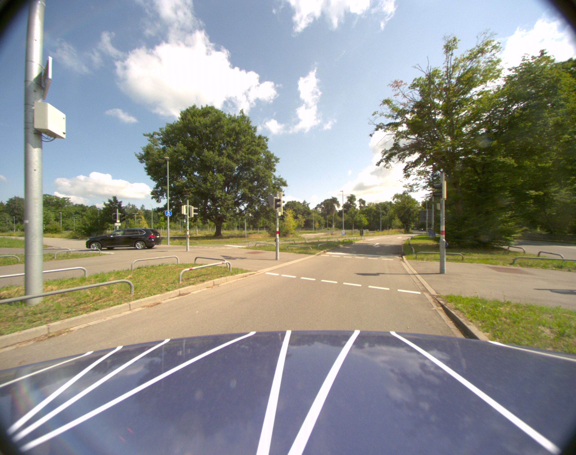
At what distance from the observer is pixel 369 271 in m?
8.39

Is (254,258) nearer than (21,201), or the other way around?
(21,201)

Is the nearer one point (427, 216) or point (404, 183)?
point (404, 183)

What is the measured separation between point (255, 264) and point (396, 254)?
10.2 meters

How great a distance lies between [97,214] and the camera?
30.9 metres

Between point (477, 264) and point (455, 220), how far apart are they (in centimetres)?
584

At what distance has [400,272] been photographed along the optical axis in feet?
27.3

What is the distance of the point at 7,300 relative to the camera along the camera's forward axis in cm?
430

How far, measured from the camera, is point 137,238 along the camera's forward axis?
15.8m

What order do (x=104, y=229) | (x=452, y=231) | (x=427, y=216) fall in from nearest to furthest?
(x=452, y=231) < (x=104, y=229) < (x=427, y=216)

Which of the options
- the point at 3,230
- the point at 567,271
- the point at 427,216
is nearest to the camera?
the point at 567,271

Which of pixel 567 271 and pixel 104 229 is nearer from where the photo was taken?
pixel 567 271

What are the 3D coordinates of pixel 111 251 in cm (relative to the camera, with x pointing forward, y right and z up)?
(1565, -1376, -171)

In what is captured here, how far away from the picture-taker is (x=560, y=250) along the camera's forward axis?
14.9 metres

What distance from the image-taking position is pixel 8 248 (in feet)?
62.0

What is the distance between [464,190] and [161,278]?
67.1 feet

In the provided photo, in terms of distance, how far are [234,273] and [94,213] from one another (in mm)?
35875

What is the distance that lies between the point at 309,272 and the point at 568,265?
11228 millimetres

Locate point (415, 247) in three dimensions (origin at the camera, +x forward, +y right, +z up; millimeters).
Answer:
(17606, 10958, -1516)

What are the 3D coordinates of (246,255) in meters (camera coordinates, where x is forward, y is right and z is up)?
(12.52, -2.66, -1.61)

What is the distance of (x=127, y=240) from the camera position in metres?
15.6

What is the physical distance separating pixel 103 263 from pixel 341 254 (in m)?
13.3

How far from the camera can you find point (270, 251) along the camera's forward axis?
14439 mm
